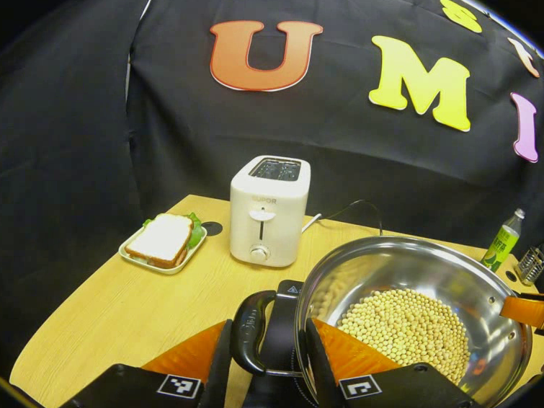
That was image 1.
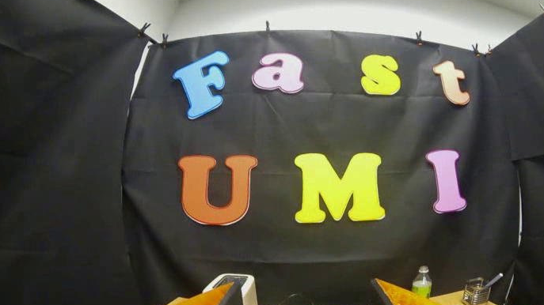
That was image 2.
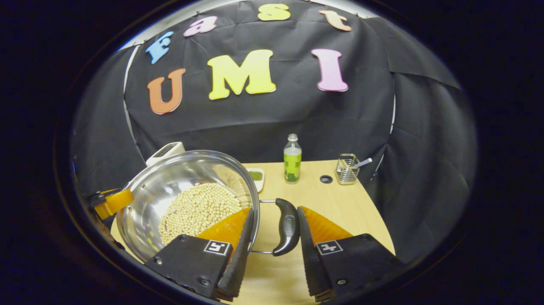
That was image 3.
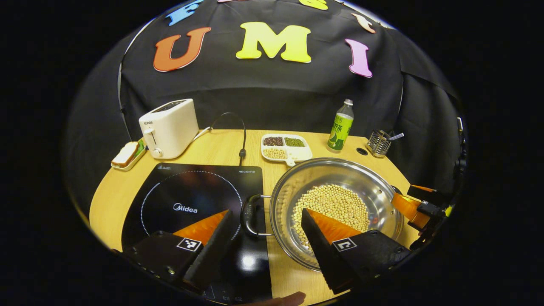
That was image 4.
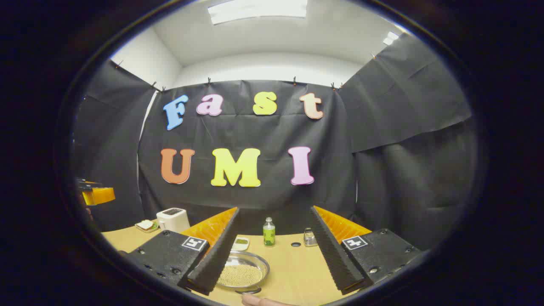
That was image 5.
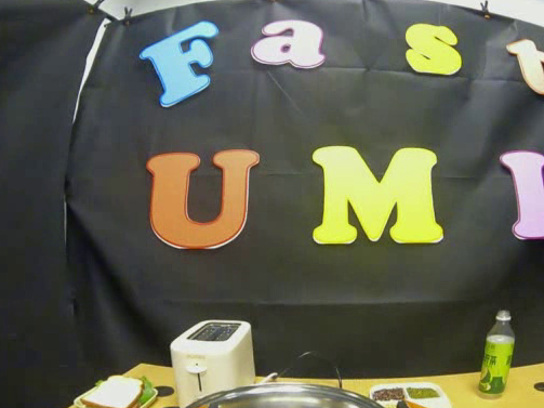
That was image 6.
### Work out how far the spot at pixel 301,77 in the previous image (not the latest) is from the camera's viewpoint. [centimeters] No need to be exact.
137 cm

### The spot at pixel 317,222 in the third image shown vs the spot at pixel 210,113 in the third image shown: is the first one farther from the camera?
nope

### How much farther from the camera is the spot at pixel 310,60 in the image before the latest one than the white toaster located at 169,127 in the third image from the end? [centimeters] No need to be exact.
122 cm

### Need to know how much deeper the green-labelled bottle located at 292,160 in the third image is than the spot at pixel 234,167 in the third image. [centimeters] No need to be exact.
27 cm

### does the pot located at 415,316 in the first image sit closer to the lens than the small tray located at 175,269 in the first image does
yep

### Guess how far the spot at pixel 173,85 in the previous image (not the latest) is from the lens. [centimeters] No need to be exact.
104 cm

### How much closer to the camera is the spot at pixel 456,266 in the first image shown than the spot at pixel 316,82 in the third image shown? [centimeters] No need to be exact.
36 cm

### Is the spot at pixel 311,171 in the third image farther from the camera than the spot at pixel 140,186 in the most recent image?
nope

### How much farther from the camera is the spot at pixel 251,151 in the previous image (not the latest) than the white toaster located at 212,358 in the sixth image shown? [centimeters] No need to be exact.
45 cm

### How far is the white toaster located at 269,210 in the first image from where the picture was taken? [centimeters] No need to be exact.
33 cm

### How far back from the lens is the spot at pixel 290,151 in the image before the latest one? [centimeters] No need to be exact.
96 cm

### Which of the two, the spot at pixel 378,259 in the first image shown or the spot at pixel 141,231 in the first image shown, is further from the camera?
the spot at pixel 141,231 in the first image shown

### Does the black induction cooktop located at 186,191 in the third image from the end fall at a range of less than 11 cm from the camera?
nope

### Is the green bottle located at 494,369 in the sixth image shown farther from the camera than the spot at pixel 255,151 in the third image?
nope

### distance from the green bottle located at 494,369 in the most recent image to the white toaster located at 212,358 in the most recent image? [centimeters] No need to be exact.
53 cm

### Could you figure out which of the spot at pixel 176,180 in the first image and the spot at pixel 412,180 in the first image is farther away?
the spot at pixel 176,180 in the first image

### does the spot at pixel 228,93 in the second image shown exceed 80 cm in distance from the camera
yep

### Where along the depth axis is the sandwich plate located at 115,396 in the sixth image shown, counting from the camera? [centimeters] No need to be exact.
50 cm

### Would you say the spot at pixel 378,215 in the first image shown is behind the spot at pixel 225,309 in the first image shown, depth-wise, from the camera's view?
yep

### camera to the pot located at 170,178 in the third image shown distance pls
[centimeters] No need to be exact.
22 cm

